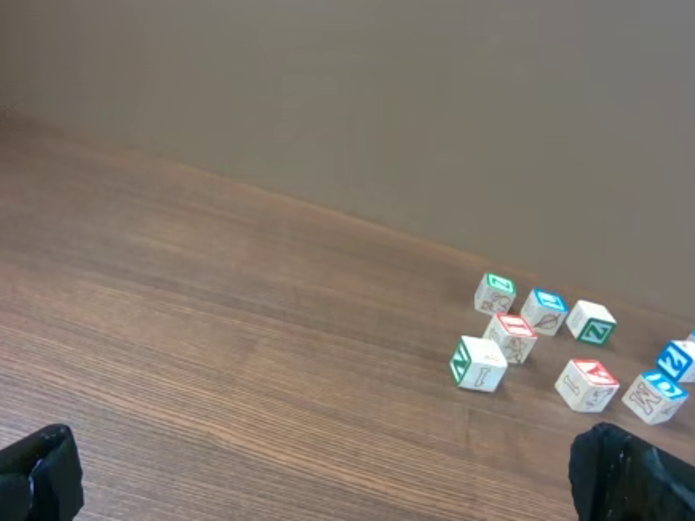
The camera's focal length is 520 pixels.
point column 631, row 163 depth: 57.0 cm
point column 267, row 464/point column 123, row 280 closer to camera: point column 267, row 464
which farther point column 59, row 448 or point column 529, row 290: point column 529, row 290
